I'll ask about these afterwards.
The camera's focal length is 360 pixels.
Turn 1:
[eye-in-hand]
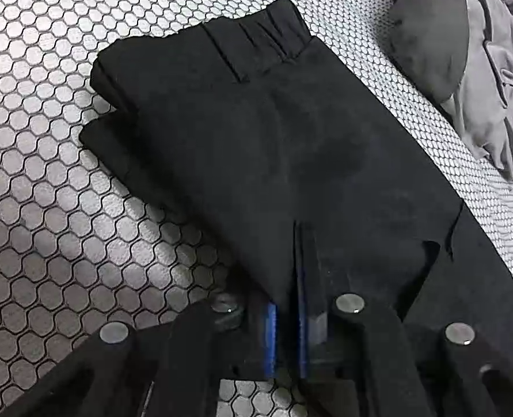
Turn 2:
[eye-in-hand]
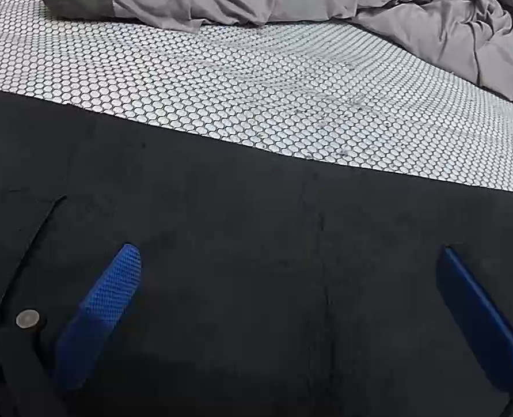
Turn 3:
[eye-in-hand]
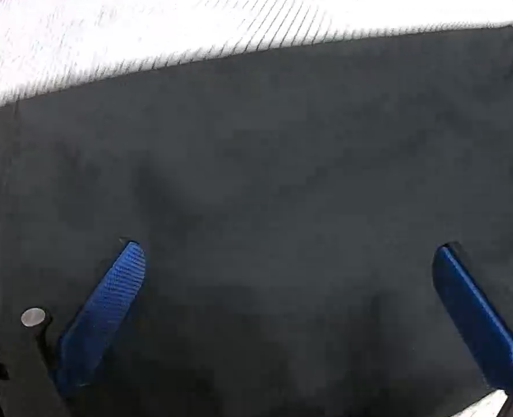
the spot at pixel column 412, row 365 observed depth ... 15 centimeters
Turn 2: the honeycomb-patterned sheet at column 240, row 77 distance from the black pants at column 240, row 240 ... 21 centimeters
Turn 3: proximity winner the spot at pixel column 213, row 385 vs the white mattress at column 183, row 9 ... The spot at pixel column 213, row 385
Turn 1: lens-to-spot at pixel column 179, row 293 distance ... 14 centimeters
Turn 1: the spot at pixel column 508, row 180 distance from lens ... 42 centimeters
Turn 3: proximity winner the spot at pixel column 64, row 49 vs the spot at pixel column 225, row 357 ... The spot at pixel column 225, row 357
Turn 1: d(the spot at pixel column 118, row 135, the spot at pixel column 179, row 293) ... 7 centimeters
